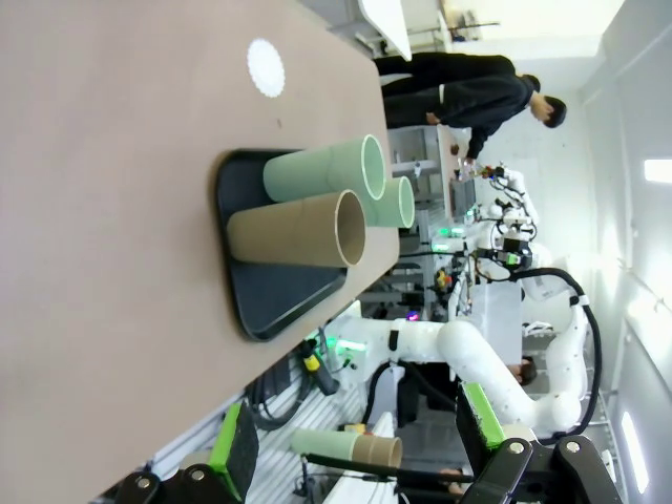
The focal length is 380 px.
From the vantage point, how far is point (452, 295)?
2460 mm

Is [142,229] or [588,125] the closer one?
[142,229]

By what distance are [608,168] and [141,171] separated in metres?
4.686

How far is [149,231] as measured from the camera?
1.186ft

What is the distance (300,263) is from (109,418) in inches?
10.47

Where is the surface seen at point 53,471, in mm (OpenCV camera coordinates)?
(-246, 186, 230)

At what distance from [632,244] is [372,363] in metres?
3.497

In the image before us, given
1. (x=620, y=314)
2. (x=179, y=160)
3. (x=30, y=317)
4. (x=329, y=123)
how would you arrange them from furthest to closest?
1. (x=620, y=314)
2. (x=329, y=123)
3. (x=179, y=160)
4. (x=30, y=317)

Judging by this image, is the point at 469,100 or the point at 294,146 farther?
the point at 469,100

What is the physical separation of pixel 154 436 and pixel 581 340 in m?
1.012

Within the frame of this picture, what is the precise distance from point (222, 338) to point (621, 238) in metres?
4.260

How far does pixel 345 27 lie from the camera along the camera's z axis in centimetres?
124.3

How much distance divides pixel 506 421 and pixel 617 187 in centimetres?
378.6

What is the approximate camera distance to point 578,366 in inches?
33.50

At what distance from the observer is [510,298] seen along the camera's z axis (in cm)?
245.7

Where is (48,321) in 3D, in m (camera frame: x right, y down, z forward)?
(-0.239, 0.052, 0.255)

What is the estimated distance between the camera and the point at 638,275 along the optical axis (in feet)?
9.317

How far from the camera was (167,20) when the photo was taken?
14.26 inches

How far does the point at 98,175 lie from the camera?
30.5 cm

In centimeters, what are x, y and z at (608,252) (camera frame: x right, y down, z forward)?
(319.8, -7.7, 367.5)

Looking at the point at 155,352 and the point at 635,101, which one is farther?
the point at 635,101

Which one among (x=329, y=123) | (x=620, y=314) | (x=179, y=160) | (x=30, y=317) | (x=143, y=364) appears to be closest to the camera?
(x=30, y=317)

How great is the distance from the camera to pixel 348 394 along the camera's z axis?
1118 millimetres
